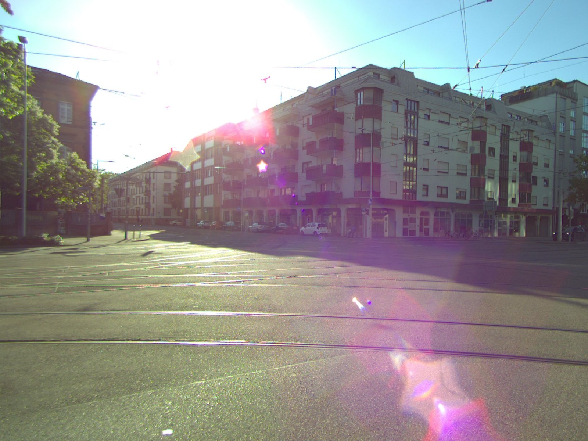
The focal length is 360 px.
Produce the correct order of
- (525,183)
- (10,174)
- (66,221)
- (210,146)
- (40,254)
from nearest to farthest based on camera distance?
(40,254) → (10,174) → (66,221) → (525,183) → (210,146)

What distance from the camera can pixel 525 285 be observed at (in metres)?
8.61

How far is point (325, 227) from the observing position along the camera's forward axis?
39583mm

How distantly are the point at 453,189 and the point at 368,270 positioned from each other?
36534mm

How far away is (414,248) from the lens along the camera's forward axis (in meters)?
19.1

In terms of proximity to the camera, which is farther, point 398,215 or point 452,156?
point 452,156

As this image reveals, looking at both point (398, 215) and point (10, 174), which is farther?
point (398, 215)

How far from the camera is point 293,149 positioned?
45278 mm

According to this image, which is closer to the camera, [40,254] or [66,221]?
[40,254]

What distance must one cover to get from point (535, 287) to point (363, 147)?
2871cm

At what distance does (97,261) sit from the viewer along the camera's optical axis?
1205 cm

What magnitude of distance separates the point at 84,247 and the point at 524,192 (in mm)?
52916

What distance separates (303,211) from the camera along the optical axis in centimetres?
5075

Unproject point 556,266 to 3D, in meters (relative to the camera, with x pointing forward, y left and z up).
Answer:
(12.31, -9.30, -1.58)

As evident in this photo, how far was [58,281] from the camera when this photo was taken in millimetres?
8549

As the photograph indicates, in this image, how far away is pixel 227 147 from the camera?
58.0 metres

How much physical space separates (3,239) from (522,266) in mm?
23778

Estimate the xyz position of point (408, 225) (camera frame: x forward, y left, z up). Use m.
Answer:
(39.13, -12.54, -0.53)

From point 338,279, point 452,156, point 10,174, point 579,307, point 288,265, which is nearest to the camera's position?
point 579,307

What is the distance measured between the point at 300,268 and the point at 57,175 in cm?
2301

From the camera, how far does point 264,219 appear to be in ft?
172

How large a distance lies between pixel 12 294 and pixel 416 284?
836 cm

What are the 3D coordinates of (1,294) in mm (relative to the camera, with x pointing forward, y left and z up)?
(7038, 5447, -1336)
